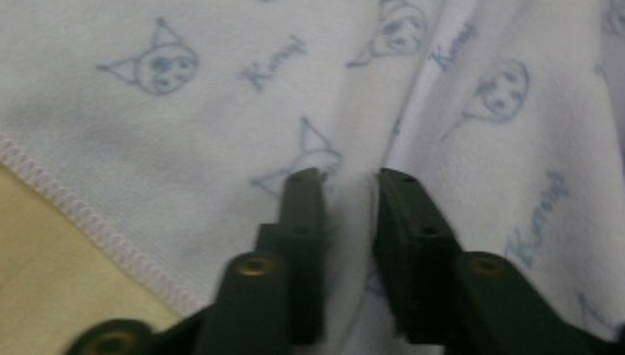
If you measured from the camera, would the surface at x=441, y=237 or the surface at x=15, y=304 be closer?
surface at x=441, y=237
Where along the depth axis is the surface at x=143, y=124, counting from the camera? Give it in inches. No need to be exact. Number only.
4
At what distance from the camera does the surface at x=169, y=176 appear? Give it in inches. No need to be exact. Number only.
4
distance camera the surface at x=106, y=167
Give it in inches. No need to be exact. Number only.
4
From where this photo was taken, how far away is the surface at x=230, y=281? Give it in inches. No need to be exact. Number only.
3
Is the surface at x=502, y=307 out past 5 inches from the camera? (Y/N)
N.
